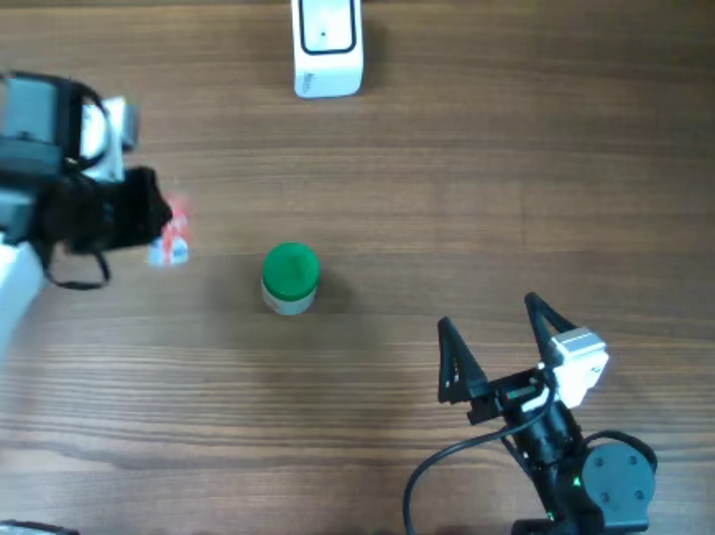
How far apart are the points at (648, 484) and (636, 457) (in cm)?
2.2
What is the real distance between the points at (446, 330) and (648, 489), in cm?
21.5
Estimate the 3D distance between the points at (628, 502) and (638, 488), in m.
0.01
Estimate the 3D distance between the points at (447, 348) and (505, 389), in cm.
7.3
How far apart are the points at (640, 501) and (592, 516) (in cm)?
3.8
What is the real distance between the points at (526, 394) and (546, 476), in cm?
7.4
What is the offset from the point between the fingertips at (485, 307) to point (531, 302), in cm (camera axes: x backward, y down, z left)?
-0.8, -0.5, -4.8
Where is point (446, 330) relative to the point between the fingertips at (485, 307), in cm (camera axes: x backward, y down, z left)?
2.3, 2.1, 4.4
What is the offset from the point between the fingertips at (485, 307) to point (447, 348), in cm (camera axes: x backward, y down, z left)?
1.5, 3.9, 4.1
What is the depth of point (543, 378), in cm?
72.9
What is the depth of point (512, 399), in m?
0.67
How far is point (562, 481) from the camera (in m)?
0.62
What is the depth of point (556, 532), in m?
0.64
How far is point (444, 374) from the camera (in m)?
0.72
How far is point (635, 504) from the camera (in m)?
0.58
